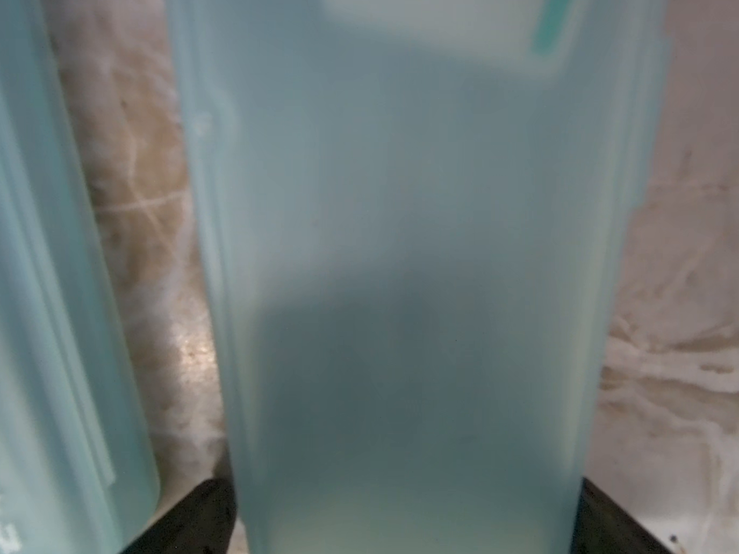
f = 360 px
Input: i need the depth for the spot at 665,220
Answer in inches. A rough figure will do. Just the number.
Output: 3
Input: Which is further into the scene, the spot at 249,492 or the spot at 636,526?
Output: spot at 249,492
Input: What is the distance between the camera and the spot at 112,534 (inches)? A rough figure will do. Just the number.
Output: 3
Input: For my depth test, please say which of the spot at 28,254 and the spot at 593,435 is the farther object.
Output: spot at 593,435
